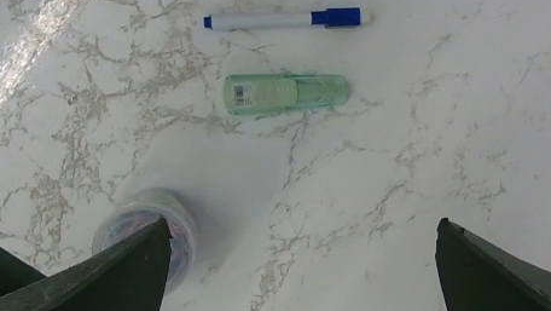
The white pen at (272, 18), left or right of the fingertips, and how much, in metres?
left: 0.020

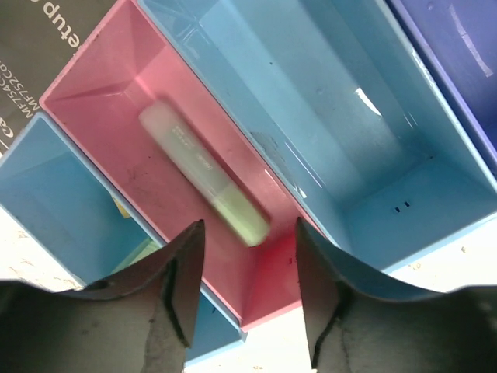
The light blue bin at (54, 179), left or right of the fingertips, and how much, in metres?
left: 0.138

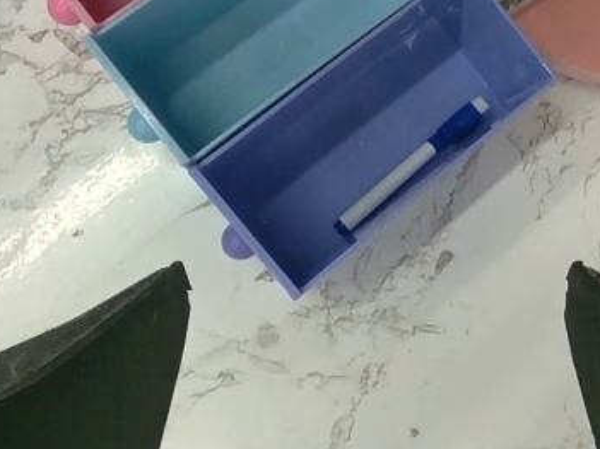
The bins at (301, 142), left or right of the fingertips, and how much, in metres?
left: 0.043

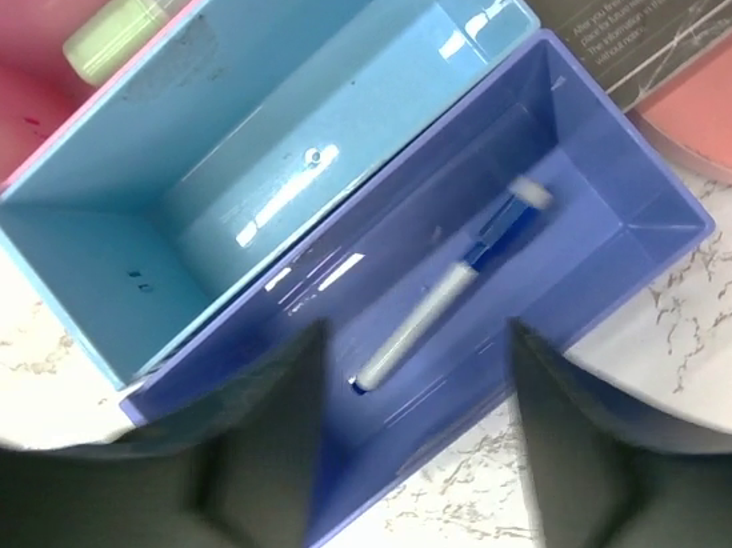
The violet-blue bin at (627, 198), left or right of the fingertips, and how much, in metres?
right: 0.074

